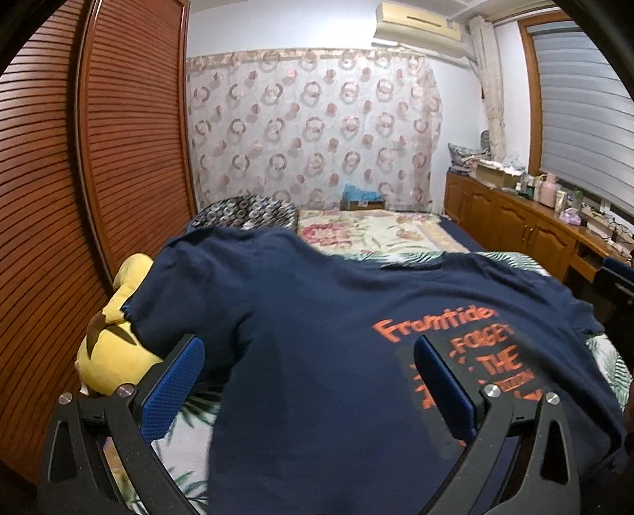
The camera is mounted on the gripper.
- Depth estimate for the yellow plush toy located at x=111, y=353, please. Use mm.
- It's 323 millimeters away.
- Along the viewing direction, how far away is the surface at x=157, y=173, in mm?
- About 846 millimeters.
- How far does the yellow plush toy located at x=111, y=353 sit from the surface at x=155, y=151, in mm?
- It comes to 829 millimeters.
